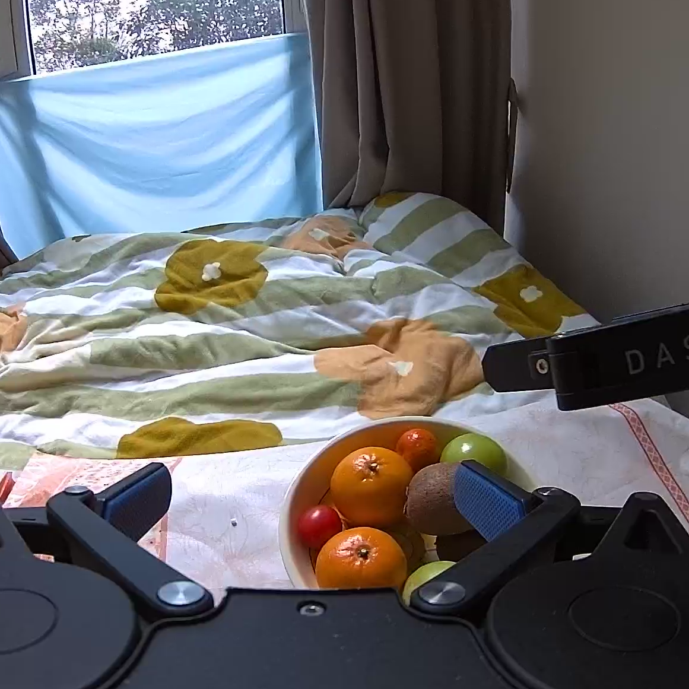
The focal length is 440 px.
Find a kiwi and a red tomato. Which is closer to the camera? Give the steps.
Kiwi: at (432, 499), depth ≈ 26.5 cm
Red tomato: at (318, 525), depth ≈ 29.6 cm
Comparison: 26.5 < 29.6
Answer: kiwi
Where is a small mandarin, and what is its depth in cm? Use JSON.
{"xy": [416, 446], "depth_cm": 33.7}
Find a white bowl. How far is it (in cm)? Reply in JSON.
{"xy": [290, 505], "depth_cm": 30.8}
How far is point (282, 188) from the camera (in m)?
1.433
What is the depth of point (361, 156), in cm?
111.7
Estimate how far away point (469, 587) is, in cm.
6.3
